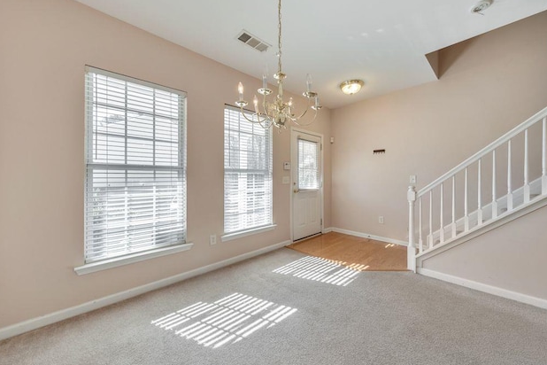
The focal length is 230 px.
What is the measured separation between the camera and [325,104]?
466 cm

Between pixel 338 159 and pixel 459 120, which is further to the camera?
pixel 338 159

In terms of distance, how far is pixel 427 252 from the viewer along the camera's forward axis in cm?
271

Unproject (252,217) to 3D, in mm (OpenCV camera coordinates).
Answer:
(-318, 533, 3443)

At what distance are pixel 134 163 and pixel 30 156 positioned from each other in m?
0.72

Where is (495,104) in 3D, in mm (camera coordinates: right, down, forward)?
(3033, -1071, 3117)

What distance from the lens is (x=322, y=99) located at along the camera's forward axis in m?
4.34

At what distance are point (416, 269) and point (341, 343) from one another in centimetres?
173

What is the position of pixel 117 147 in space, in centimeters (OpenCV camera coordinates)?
(-152, -34, 220)

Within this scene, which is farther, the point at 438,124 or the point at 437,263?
the point at 438,124

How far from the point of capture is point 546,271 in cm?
204

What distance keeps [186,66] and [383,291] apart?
132 inches

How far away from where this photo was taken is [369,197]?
437 cm

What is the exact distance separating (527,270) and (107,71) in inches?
172

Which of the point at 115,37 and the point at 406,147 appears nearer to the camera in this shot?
the point at 115,37

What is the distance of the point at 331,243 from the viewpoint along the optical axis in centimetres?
409

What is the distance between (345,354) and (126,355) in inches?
58.1

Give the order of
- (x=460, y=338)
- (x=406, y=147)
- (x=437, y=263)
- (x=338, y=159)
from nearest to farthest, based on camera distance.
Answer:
(x=460, y=338)
(x=437, y=263)
(x=406, y=147)
(x=338, y=159)

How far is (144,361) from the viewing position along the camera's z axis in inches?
57.6

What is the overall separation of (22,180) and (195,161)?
1428mm

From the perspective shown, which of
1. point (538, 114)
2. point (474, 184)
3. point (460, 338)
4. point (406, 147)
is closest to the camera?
point (460, 338)

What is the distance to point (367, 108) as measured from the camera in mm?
4361

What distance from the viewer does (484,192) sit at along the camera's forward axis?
3.18 meters
